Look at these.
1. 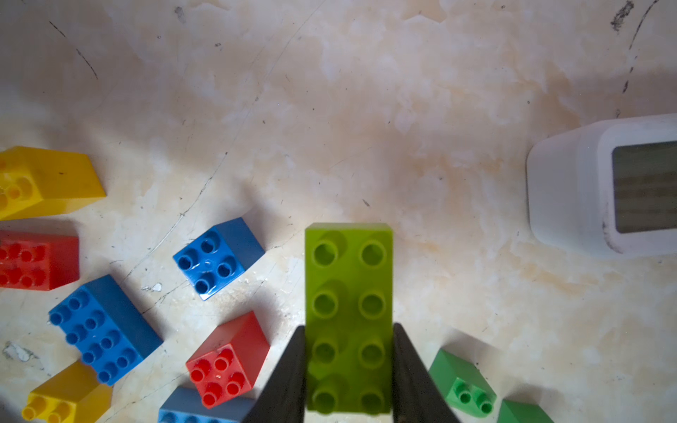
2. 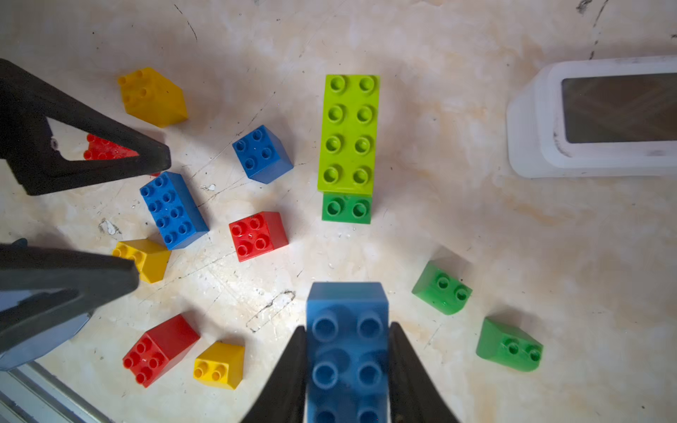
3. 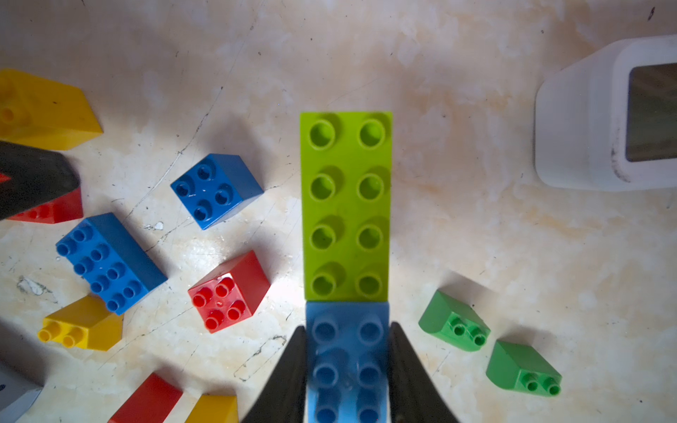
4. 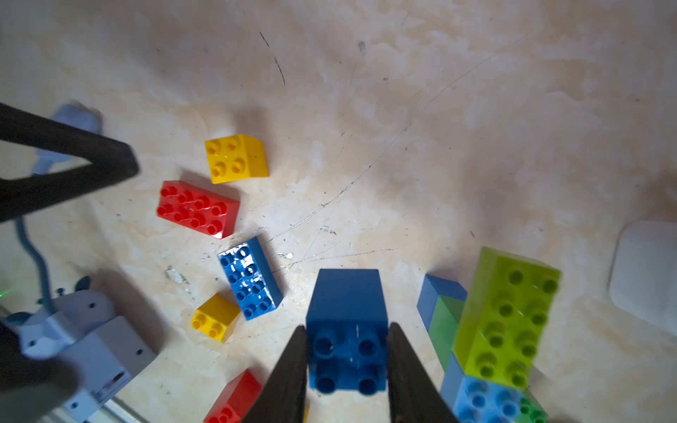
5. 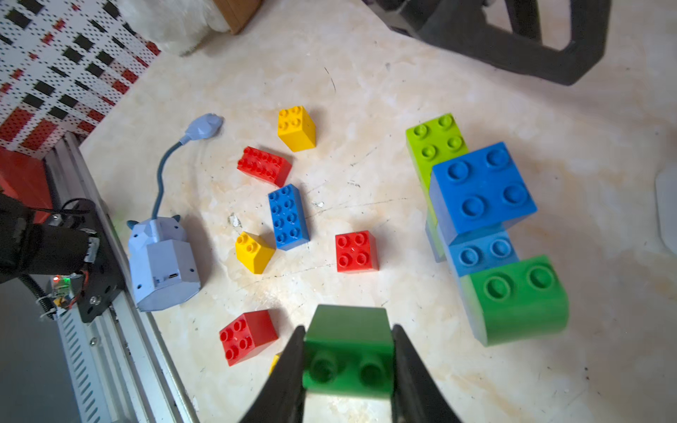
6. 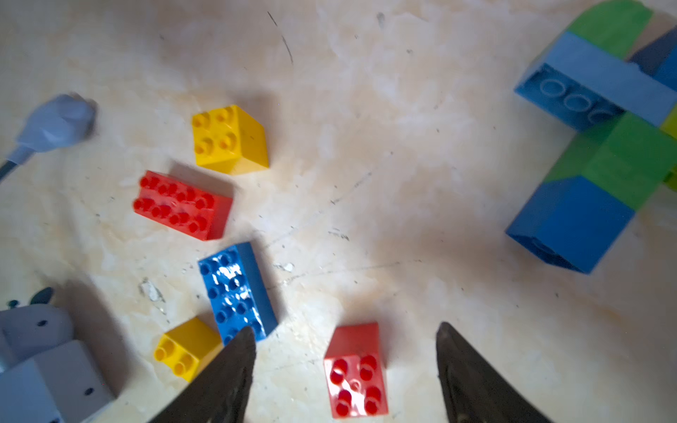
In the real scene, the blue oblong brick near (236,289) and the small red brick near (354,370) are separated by 3.5 inches, point to point.
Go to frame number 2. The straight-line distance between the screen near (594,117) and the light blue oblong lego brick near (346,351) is 8.8 inches.
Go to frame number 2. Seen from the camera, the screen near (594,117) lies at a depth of 6.6 inches.
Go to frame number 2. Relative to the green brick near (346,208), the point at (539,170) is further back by 1.5 inches.
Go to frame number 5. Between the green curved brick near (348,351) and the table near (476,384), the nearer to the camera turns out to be the green curved brick.
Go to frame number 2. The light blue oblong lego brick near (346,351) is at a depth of 3.3 inches.
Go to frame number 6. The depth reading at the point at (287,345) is 6.9 inches.
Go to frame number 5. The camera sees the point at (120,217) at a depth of 15.0 inches.
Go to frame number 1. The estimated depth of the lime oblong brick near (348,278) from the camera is 3.1 inches.
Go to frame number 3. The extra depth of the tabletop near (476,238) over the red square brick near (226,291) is 1.3 inches.
